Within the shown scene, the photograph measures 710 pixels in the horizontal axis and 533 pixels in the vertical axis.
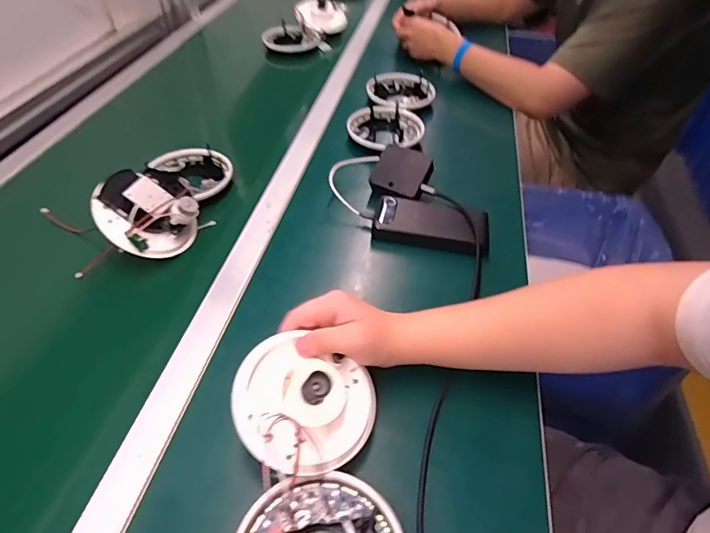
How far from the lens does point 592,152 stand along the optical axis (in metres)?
1.05

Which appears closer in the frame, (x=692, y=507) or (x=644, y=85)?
(x=692, y=507)

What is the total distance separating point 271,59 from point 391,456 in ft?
3.18

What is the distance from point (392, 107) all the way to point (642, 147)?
609 millimetres

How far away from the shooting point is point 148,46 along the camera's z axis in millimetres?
1160

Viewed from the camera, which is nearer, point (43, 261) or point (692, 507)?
point (692, 507)

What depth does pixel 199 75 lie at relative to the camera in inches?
60.08

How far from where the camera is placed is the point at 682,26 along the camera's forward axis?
79.1 cm

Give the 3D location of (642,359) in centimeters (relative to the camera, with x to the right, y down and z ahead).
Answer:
(25.3, 8.1, 39.7)

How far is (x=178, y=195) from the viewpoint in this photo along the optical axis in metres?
0.60

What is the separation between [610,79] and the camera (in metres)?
0.84

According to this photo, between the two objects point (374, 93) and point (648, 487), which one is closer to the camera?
point (648, 487)

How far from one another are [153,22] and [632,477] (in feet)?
4.48

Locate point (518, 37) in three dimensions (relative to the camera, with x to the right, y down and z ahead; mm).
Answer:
(581, -811, 1600)

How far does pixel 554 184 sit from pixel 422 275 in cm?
63.5

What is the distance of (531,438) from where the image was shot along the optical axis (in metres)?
0.42

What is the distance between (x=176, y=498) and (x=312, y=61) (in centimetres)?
100.3

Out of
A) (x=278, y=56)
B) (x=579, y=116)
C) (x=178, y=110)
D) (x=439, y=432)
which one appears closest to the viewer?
(x=439, y=432)

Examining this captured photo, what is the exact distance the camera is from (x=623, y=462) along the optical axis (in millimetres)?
555

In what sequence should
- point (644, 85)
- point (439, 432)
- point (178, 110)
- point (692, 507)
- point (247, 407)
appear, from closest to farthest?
point (247, 407)
point (439, 432)
point (692, 507)
point (644, 85)
point (178, 110)

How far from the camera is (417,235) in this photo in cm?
60.3

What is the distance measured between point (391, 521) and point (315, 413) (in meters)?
0.10

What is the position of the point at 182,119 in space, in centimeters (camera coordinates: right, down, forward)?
(-61.4, -52.1, 160.4)
